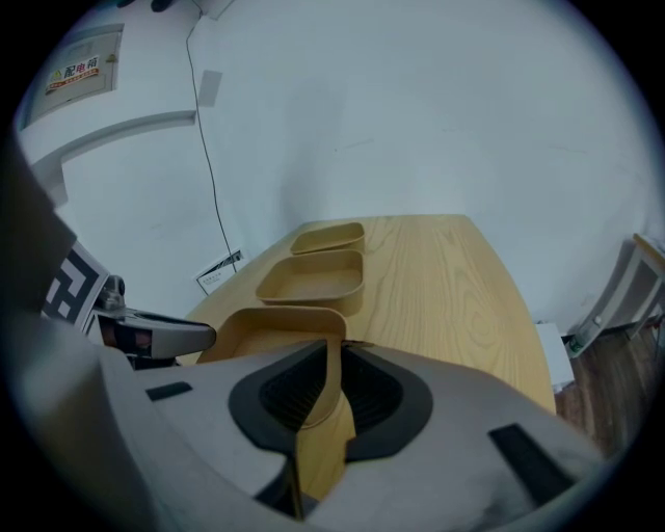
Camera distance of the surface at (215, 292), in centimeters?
34.3 cm
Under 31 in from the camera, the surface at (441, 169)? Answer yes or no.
yes
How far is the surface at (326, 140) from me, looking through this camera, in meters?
0.442 m
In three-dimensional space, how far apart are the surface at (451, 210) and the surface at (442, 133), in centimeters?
22.4 cm
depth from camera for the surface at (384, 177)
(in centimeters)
43.8 cm
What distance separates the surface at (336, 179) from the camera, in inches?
20.0 in
